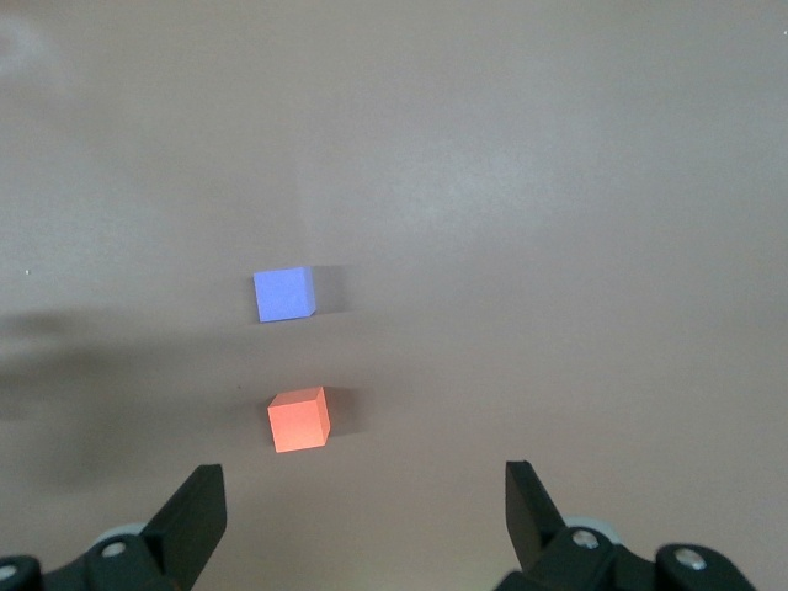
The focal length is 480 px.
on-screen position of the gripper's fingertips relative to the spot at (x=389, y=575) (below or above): Above
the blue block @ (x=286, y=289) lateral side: Left
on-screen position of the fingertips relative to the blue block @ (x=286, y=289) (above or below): Below
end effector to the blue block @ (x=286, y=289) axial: 0.413 metres
